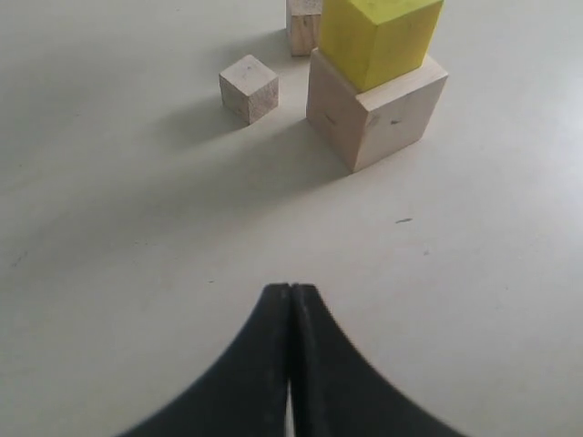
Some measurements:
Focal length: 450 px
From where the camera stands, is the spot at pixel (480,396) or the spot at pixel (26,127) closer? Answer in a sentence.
That would be the spot at pixel (480,396).
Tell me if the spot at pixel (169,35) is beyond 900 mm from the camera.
No
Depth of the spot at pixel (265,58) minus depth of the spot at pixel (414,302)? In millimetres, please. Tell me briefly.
Roughly 144 mm farther from the camera.
